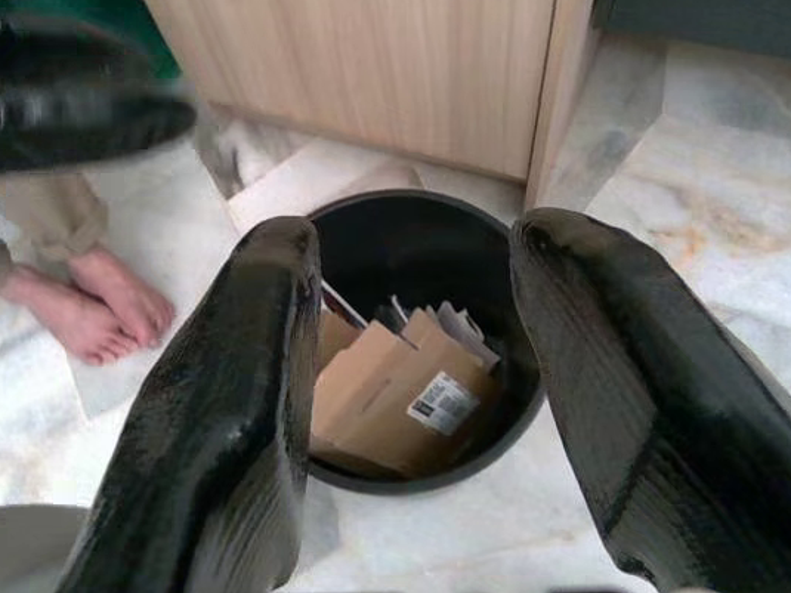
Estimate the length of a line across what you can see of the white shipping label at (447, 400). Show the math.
Actual size ≈ 4.8 cm
Edge pixels: (426, 424), (461, 386)
Size in pixels = √((461 - 426)² + (424 - 386)²) = 52 px
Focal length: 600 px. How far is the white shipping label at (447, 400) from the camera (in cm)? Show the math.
Depth = focal length × actual size / size in pixels = 600 × 4.8 / 52 = 55.4 cm
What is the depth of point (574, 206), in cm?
88.0
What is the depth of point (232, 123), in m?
1.097
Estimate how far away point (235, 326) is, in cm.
6.4
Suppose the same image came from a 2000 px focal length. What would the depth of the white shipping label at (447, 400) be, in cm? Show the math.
Depth = focal length × actual size / size in pixels = 2000 × 4.8 / 52 = 184.6 cm
